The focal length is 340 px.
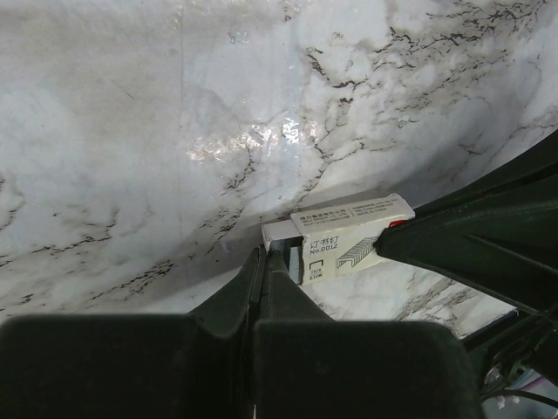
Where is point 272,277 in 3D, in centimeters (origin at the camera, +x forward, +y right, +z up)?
(10.6, -0.3, -2.0)

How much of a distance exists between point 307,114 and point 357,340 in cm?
11.7

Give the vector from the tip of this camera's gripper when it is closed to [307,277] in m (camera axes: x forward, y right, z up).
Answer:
(0.006, 0.018, -0.010)

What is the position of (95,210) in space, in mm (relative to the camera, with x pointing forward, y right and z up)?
(114, -62, 1)

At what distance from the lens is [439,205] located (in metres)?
0.152

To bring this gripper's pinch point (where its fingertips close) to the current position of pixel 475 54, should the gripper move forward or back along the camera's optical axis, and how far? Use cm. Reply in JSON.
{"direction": "forward", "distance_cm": 1.8}

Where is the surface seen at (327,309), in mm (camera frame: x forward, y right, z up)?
(198, 27, -56)

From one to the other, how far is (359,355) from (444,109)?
0.174 meters

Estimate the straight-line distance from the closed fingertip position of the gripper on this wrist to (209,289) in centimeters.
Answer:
2.9

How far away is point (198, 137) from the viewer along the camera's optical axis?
12.0 centimetres

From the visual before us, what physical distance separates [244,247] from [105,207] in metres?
0.058

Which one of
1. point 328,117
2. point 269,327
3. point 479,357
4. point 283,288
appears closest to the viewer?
point 269,327

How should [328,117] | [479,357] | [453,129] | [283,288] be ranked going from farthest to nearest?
1. [479,357]
2. [453,129]
3. [328,117]
4. [283,288]

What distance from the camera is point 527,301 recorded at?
15.2cm

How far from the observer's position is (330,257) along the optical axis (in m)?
0.153

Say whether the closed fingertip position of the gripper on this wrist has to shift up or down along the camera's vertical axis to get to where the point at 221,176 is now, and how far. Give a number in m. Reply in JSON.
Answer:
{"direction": "up", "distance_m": 0.033}

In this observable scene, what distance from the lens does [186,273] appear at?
142 millimetres

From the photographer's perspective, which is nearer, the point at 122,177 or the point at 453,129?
the point at 122,177

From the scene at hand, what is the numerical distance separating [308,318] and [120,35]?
93 millimetres

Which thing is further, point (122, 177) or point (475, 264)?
point (475, 264)

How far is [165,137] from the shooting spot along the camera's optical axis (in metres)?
0.115

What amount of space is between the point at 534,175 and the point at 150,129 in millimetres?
148

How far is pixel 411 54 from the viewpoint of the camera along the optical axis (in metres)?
0.149

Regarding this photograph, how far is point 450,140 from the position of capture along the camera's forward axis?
186 mm

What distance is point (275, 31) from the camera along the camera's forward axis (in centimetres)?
11.7

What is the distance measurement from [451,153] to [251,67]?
13.0 cm
